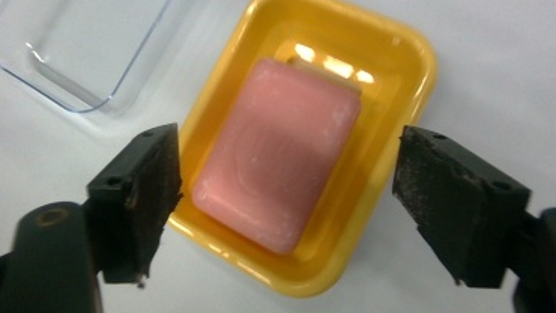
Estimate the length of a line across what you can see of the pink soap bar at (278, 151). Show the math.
Real size ≈ 5.0 cm
Opposite edges: (224, 124), (328, 176)
Size in pixels = √((328 − 224)² + (176 − 124)²) = 116 px
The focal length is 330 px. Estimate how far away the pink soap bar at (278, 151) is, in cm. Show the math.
Depth = focal length × real size / size in pixels = 330 × 5.0 / 116 = 14.2 cm
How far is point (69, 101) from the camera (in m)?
0.21
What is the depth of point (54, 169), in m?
0.20
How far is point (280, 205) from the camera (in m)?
0.14
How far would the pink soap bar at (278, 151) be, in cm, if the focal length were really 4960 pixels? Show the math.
Depth = focal length × real size / size in pixels = 4960 × 5.0 / 116 = 213.8 cm
